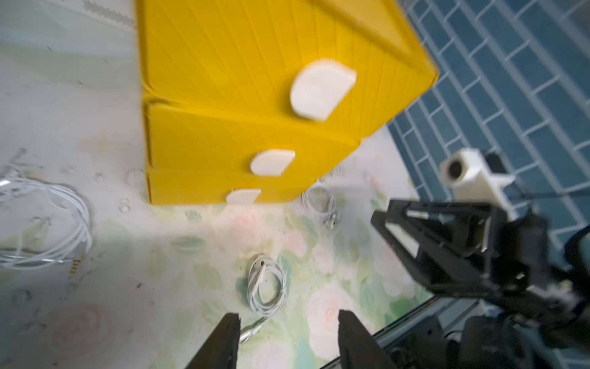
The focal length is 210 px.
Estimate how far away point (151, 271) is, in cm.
20.8
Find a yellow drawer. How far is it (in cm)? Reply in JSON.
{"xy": [197, 140], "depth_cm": 14.7}
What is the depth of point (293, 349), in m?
0.246
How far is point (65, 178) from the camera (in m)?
0.201
